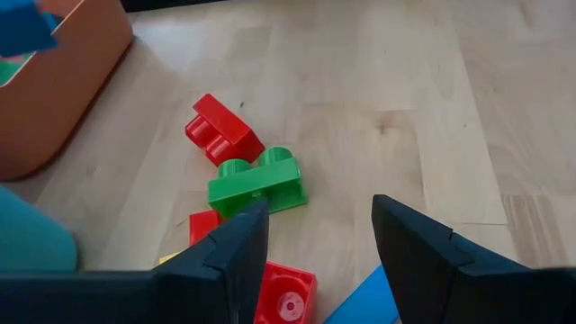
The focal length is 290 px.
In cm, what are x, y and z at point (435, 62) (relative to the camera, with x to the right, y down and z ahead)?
(13.0, -9.2, 26.0)

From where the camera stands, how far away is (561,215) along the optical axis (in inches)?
6.91

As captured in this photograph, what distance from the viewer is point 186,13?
1.272 feet

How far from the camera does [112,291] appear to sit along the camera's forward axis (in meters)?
0.04

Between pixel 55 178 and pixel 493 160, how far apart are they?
14.54 inches

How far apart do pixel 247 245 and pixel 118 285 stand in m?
0.04

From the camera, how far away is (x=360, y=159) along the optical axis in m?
0.22

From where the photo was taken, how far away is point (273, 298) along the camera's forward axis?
15.6 cm

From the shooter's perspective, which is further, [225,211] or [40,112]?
[40,112]

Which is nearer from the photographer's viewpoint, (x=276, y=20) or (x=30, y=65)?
(x=30, y=65)

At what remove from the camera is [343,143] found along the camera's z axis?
232 mm

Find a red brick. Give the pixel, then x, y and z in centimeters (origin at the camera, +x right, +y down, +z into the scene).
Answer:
[223, 130], at (-5.1, -2.6, 22.2)

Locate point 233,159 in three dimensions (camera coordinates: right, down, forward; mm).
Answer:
(-41, -4, 212)

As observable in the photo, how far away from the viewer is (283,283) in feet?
0.51

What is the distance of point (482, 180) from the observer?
196 millimetres

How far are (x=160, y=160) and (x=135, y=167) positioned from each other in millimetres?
24

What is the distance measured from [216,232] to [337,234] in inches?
5.18

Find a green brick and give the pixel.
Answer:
(257, 181)

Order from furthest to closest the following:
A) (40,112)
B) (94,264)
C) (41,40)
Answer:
(40,112) > (94,264) > (41,40)
